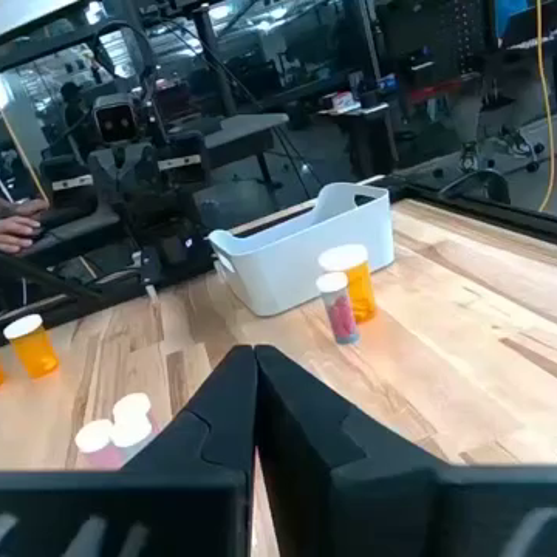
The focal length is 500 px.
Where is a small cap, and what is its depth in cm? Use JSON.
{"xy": [347, 256], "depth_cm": 48.0}
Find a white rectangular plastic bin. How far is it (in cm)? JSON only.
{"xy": [268, 268], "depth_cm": 52.2}
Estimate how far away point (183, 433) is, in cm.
6.6
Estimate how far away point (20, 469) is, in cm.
43.7
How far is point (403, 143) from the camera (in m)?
3.571
